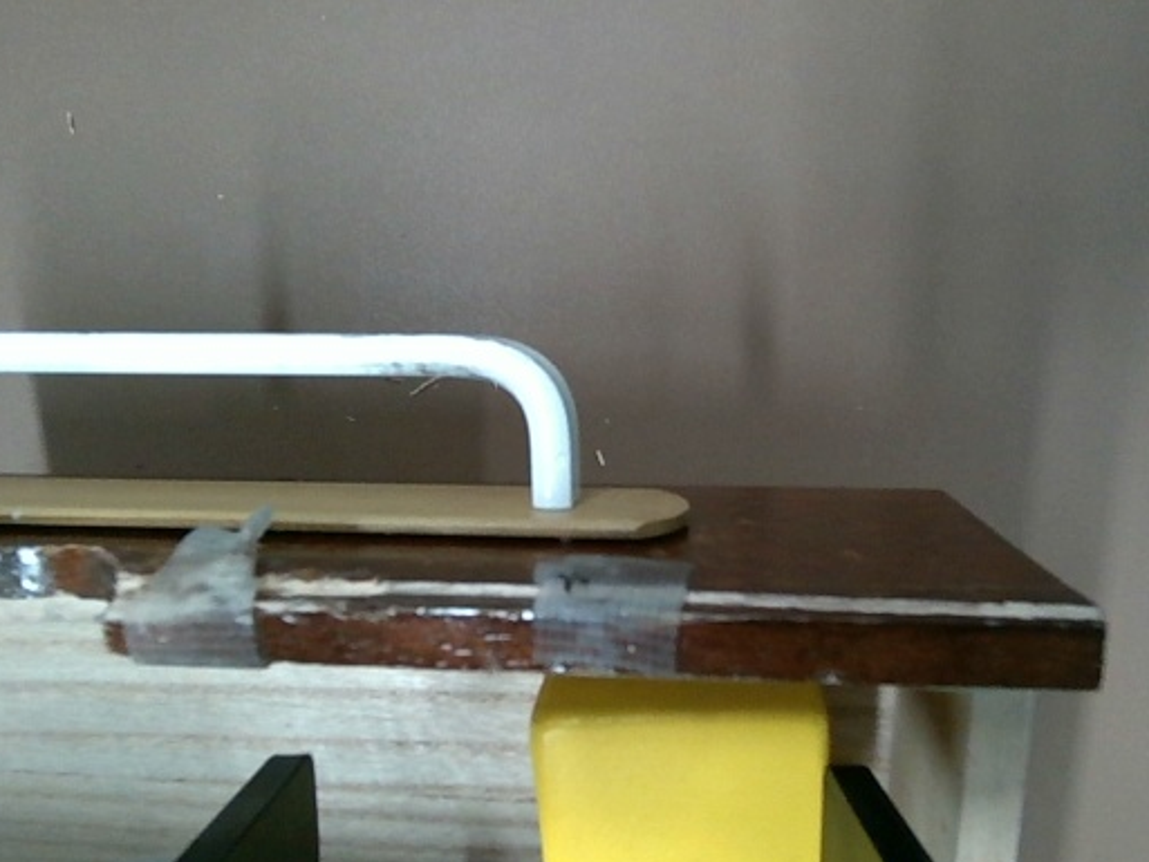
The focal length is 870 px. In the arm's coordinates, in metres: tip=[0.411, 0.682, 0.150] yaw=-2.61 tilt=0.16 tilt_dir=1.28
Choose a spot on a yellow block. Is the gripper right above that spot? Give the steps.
Yellow block: pixel (682, 786)
Going straight down, the gripper lands at: (577, 782)
Error right in the picture ≈ 0.020 m
Error up in the picture ≈ 0.010 m
Picture right, in the arm's axes = (cos(yaw), sin(yaw)) = (cos(-2.61), sin(-2.61)) = (-0.862, -0.507)
Picture up, in the arm's axes = (-sin(yaw), cos(yaw)) = (0.507, -0.862)
Move = error right * picture right + error up * picture up = 0.020 * (-0.862, -0.507) + 0.010 * (0.507, -0.862) = (-0.012, -0.019) m
Goal = tip + move = (0.411, 0.682) + (-0.012, -0.019) = (0.399, 0.663) m
Distance to move = sqrt((-0.012)^2 + (-0.019)^2) = 0.022 m
Lined up (within 0.02 m)? 0.022 >= 0.02, so no
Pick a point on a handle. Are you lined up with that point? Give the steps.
Handle: pixel (518, 368)
Going straight down, the gripper lands at: (577, 782)
Error right in the picture ≈ -0.009 m
Error up in the picture ≈ 0.078 m
Picture right, in the arm's axes = (cos(yaw), sin(yaw)) = (cos(-2.61), sin(-2.61)) = (-0.862, -0.507)
Picture up, in the arm's axes = (-sin(yaw), cos(yaw)) = (0.507, -0.862)
Move = error right * picture right + error up * picture up = -0.009 * (-0.862, -0.507) + 0.078 * (0.507, -0.862) = (0.047, -0.063) m
Goal = tip + move = (0.411, 0.682) + (0.047, -0.063) = (0.458, 0.619) m
Distance to move = sqrt(0.047^2 + (-0.063)^2) = 0.079 m
Lined up (within 0.02 m)? 0.079 >= 0.02, so no
